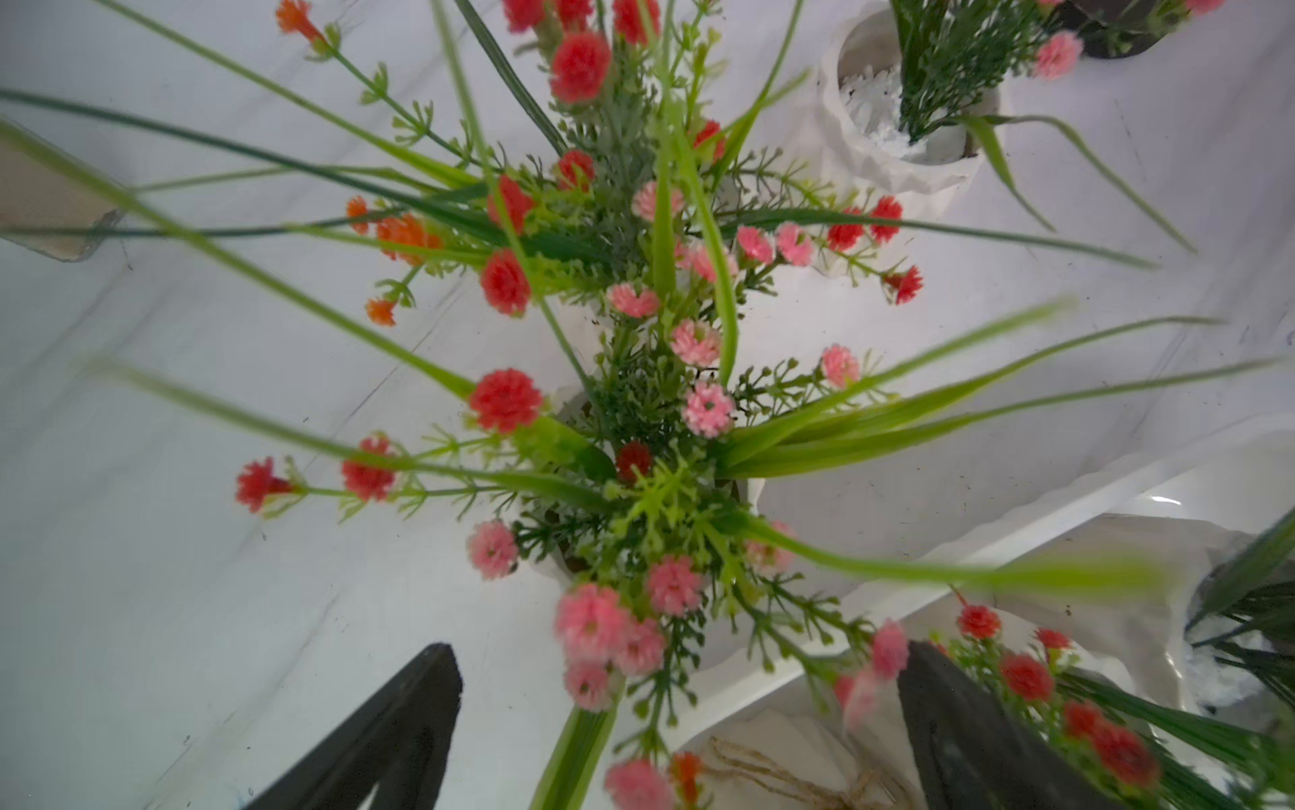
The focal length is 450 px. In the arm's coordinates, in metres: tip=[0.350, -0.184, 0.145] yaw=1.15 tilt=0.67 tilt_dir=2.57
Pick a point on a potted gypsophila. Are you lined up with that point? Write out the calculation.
Potted gypsophila: at (600, 226)
Spot straight below the gripper: (668, 663)
Offset right in the image: about -0.015 m
Offset up in the image: about 0.085 m
Image right, in the arm's axes = (cos(yaw), sin(yaw)) = (cos(1.15), sin(1.15)) = (0.408, 0.913)
Image up, in the arm's axes = (-sin(yaw), cos(yaw)) = (-0.913, 0.408)
Move = offset right * image right + offset up * image up = -0.015 * (0.408, 0.913) + 0.085 * (-0.913, 0.408) = (-0.084, 0.021) m
Target = tip + move = (0.350, -0.184) + (-0.084, 0.021) = (0.266, -0.163) m
Distance to move = sqrt((-0.084)^2 + 0.021^2) = 0.087 m
Lined up (within 0.02 m)? 0.087 >= 0.02, so no
